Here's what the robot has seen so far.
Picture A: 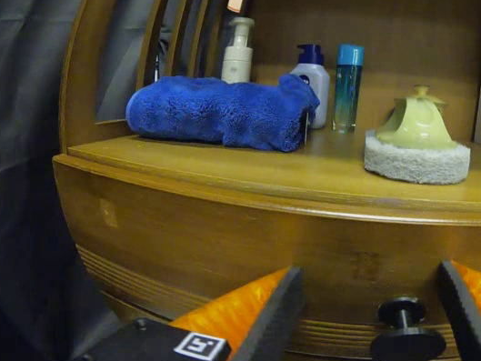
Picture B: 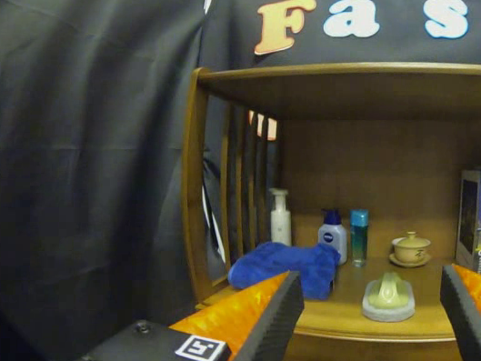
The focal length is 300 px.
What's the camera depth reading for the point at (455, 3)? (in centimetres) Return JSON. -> {"estimate_cm": 79.0}
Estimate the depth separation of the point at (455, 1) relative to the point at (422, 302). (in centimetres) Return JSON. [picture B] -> {"estimate_cm": 41.2}
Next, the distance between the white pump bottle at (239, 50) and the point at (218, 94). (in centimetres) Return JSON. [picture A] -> {"estimate_cm": 23.5}
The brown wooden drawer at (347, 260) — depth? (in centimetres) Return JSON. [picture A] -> {"estimate_cm": 14.5}
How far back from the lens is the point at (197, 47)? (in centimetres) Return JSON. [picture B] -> {"estimate_cm": 130.8}
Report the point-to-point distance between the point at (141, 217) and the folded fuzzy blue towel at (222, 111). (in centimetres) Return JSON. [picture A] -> {"estimate_cm": 11.6}
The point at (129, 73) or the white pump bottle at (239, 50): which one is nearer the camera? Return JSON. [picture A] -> {"estimate": "white pump bottle at (239, 50)"}
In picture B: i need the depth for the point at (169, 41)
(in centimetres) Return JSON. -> {"estimate_cm": 116.3}
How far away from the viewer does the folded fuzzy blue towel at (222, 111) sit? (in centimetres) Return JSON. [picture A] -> {"estimate_cm": 24.3}
